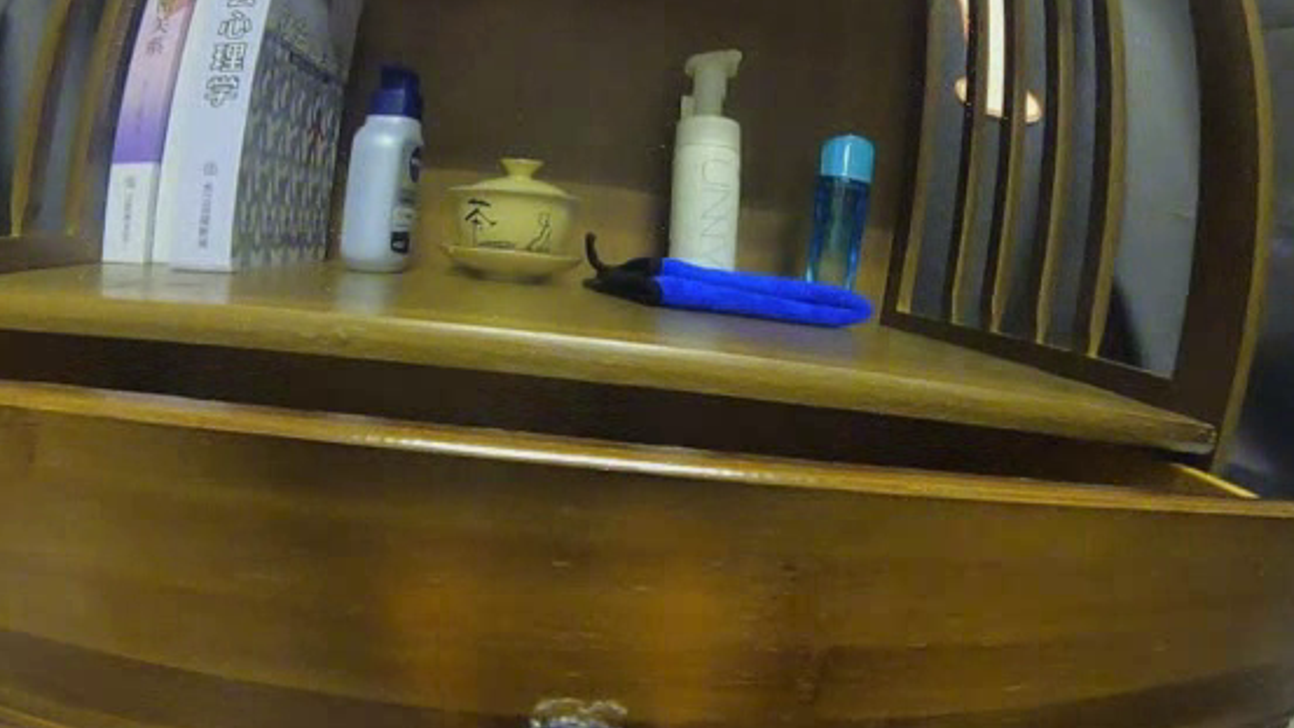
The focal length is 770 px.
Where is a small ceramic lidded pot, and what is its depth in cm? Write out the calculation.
Position in the image: (513, 218)
Edges: (445, 220), (572, 220)
Apparent span = 572 - 445 = 127 px
Real span: about 7.4 cm
Depth = focal length * real span / apparent span = 770 * 7.4 / 127 = 44.9 cm
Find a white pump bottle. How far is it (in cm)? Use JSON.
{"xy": [705, 169], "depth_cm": 44.5}
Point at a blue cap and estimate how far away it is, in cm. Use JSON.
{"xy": [398, 94], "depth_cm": 38.2}
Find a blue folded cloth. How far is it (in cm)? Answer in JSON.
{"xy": [752, 291], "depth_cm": 39.5}
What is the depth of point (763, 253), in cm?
54.6
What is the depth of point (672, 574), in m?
0.14
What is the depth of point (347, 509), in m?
0.13
